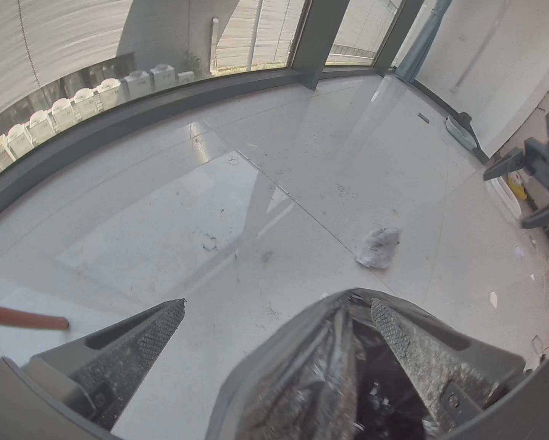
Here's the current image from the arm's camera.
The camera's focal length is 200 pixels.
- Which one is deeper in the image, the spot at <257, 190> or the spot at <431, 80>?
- The spot at <431, 80>, it's more distant.
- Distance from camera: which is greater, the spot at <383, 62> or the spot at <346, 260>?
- The farther one is the spot at <383, 62>.
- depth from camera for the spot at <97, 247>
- It's roughly 12.3 inches from the lens.
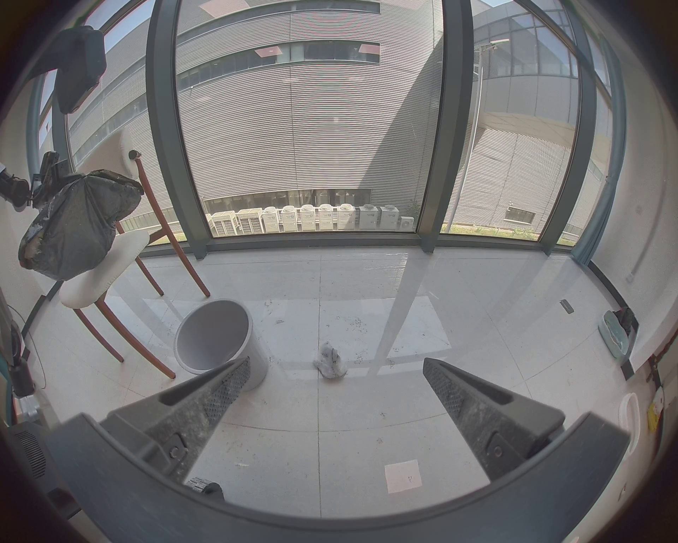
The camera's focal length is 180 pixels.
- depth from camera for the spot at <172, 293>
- It's roughly 30.5 inches from the lens.
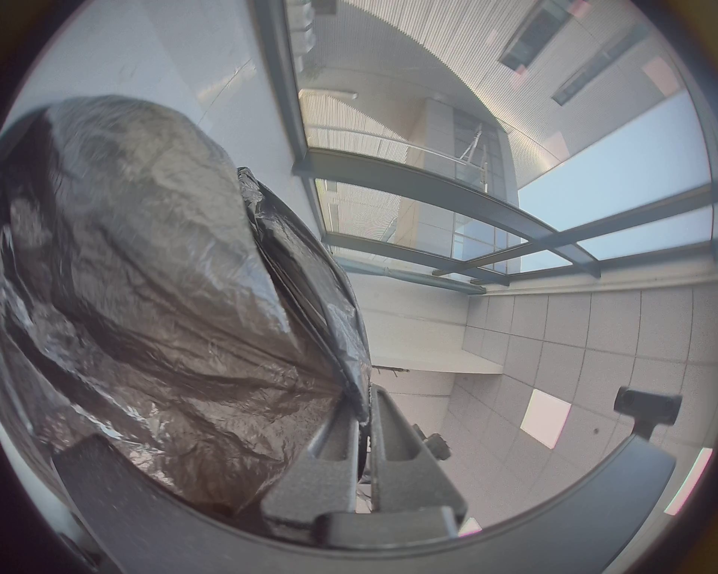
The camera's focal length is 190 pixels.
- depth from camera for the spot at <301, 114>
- It's roughly 27.5 inches from the lens.
